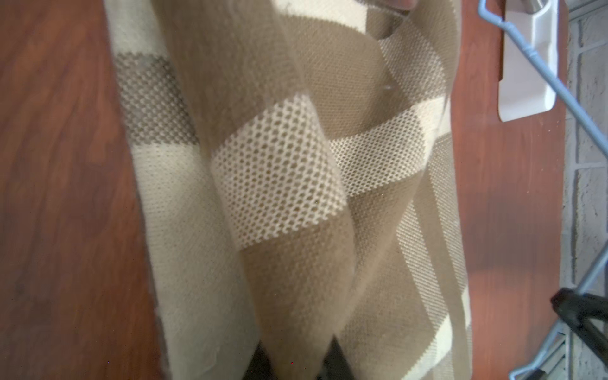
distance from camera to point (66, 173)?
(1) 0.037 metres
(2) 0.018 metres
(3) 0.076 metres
3
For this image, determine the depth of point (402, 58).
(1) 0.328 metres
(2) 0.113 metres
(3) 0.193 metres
2
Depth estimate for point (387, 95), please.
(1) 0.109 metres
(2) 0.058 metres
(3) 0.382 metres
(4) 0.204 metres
1
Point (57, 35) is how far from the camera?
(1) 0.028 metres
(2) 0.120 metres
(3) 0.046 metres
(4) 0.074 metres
4
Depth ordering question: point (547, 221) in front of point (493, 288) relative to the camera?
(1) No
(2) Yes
1
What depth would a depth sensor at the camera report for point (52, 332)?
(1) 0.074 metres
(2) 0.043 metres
1
